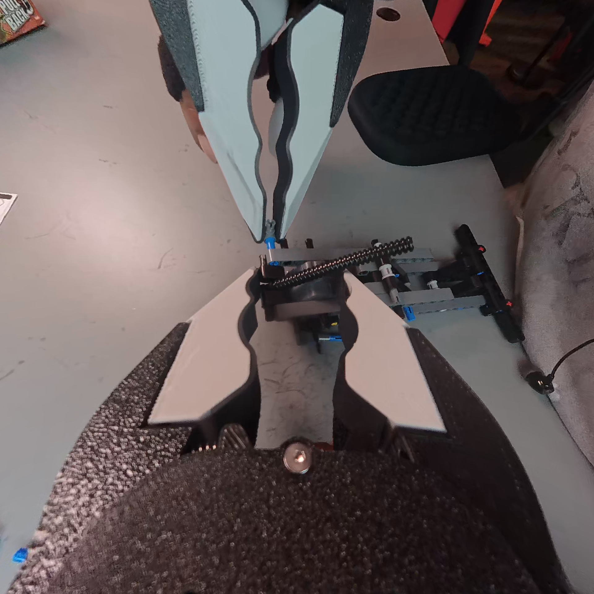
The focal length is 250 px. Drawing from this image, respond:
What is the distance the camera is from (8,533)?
0.13m

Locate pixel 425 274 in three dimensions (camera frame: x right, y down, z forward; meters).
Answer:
(0.099, -0.017, 0.193)

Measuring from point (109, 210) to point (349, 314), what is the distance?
22.3 centimetres

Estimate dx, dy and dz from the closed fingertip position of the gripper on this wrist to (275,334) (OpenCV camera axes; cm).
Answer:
(-1.5, 4.2, 2.9)

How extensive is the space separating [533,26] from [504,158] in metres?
2.93

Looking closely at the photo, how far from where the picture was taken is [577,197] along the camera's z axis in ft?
0.55

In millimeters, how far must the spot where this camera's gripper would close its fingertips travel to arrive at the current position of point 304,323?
37

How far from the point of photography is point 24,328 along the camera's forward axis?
16.9cm

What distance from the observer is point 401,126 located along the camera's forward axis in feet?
0.81

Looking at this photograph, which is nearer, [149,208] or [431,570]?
[431,570]

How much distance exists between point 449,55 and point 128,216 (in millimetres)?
1029

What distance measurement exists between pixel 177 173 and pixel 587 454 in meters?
0.37

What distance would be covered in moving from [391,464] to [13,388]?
0.731ft

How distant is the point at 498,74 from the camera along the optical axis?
1613mm

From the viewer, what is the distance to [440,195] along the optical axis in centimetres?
24.4

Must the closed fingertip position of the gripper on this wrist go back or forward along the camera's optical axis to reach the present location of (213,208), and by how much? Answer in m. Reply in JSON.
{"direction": "forward", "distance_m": 0.065}

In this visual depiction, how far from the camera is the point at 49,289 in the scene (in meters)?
0.18

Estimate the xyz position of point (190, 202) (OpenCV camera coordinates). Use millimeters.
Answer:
(-94, -83, 218)

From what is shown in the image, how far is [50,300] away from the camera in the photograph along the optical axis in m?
0.18

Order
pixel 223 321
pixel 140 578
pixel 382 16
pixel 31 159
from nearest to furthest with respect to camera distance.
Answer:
pixel 140 578, pixel 223 321, pixel 31 159, pixel 382 16

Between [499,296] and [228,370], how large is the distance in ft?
0.69

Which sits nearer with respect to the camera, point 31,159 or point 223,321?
point 223,321

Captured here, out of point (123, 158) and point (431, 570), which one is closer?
point (431, 570)

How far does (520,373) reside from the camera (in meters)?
0.18

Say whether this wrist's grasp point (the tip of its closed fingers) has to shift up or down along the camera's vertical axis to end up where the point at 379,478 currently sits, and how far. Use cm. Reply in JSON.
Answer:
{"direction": "down", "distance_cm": 5.0}

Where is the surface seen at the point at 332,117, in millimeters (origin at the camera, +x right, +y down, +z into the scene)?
(17, -89, 123)

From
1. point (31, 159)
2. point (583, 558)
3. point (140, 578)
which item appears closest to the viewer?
point (140, 578)
